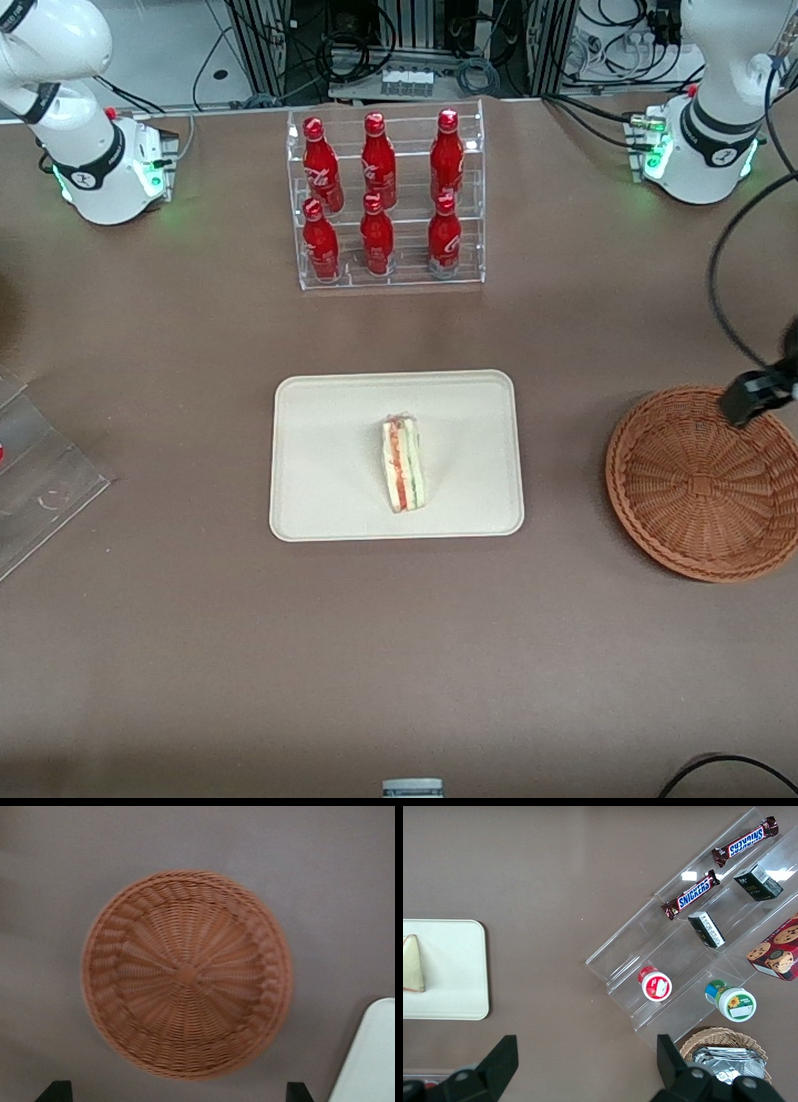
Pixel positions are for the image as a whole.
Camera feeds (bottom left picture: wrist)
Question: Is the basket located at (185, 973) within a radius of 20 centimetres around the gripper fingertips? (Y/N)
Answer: N

